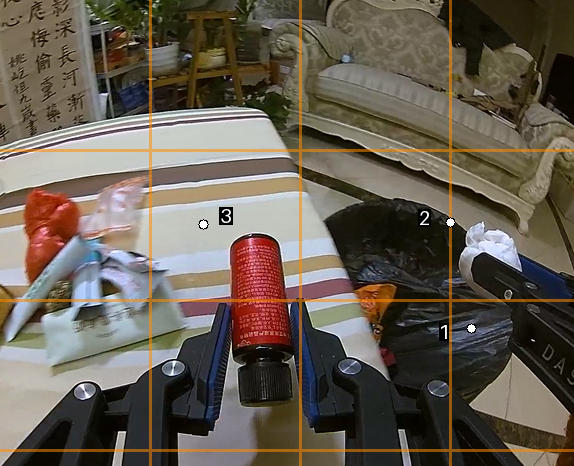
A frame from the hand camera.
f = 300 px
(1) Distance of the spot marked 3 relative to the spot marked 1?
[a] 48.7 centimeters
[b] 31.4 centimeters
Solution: [b] 31.4 centimeters
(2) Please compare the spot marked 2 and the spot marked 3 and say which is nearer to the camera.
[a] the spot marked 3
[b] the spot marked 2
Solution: [a] the spot marked 3
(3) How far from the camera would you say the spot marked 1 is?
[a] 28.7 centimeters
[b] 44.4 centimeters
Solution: [a] 28.7 centimeters
